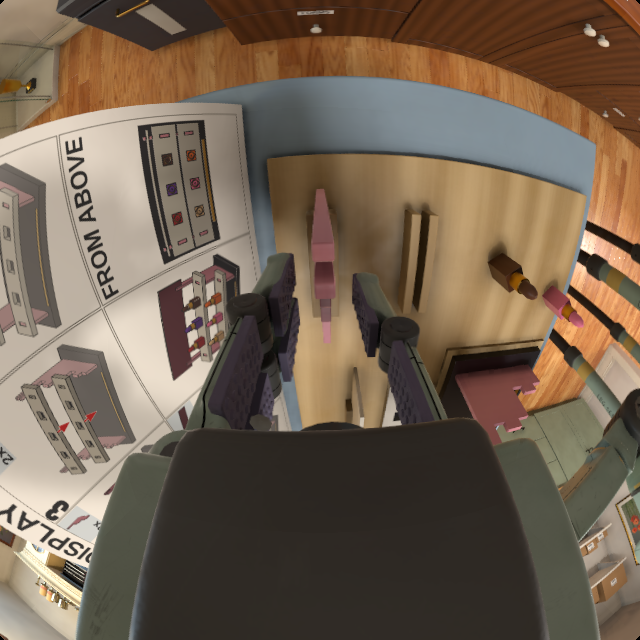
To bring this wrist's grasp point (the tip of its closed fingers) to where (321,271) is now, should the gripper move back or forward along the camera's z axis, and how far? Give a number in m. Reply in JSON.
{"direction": "back", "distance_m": 0.053}

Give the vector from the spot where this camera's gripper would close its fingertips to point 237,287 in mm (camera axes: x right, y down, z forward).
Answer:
(-71, -20, 85)

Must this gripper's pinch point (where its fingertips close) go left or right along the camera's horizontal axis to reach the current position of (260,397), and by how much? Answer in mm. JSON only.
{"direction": "left", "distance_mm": 23}

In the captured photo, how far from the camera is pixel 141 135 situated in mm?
107

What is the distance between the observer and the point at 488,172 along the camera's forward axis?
17.9 cm

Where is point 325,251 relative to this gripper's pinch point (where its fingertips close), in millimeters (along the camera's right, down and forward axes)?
(-1, -11, -63)

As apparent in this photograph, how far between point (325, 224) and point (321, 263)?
14 millimetres

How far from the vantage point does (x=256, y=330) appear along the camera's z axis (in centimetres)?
8.8

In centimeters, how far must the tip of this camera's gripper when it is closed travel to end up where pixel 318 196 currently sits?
6.8

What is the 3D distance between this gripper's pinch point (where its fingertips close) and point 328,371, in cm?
18.1

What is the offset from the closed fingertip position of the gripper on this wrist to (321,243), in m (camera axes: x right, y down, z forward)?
(-0.002, -0.013, -0.064)

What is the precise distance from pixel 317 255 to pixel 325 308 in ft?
0.277

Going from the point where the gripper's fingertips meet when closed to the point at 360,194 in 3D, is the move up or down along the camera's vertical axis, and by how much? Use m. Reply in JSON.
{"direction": "up", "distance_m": 0.092}

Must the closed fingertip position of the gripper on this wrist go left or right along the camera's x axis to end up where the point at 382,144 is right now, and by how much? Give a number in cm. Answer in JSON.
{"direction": "right", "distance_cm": 4.7}

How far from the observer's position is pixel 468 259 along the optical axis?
22.6cm

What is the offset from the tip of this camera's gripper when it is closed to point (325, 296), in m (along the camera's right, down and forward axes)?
(-0.001, 0.000, -0.055)

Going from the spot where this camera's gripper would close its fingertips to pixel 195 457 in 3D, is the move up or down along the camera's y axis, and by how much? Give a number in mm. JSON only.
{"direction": "down", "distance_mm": 19}

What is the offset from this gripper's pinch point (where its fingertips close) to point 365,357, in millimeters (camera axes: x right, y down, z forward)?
(47, 48, 157)

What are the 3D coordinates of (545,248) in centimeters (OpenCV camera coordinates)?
(24.2, -7.7, 21.3)
